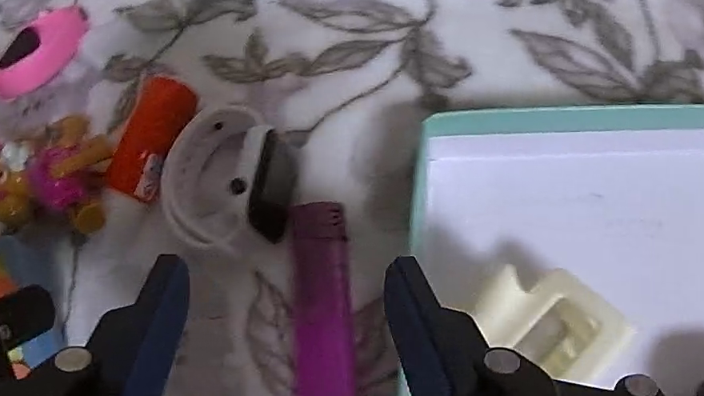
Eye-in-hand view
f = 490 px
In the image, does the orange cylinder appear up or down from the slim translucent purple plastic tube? up
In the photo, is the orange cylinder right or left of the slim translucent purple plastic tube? left
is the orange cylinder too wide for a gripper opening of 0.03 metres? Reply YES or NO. NO.
